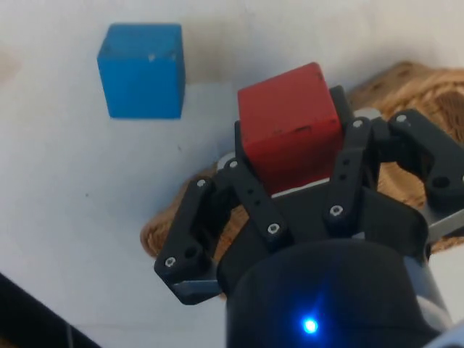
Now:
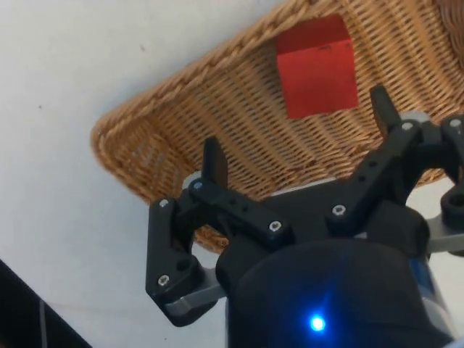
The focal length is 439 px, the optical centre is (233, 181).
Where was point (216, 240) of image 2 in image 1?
hidden
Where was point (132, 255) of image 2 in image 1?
[169, 301]
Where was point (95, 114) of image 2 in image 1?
[136, 198]
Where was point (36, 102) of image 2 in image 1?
[83, 192]
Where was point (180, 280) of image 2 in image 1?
moved
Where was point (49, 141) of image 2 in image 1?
[94, 220]
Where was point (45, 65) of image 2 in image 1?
[91, 165]
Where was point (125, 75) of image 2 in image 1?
[163, 168]
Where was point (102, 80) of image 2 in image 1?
[142, 173]
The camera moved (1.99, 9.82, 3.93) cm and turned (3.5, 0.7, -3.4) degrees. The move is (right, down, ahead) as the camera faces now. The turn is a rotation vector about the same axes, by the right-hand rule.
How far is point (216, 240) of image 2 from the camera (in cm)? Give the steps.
Same point in image 1: hidden, so can't triangulate
Estimated depth ≈ 42.6 cm
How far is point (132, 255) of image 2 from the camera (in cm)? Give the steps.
Same point in image 1: (169, 301)
Lens distortion: small
Corrected for the turn = (169, 301) rotated by (-3.5, -0.7, 3.4) degrees = (154, 326)
Parallax in y = 326 - 255 = 71 px
Pixels from centre = 326 - 181 = 145 px
Depth = (focal length × move down - pixels from centre × move ahead) / parallax = (439 × 9.82 - 145 × 3.93) / 71 = (4310.98 - 569.85) / 71 = 3741.13 / 71 = 52.7 cm
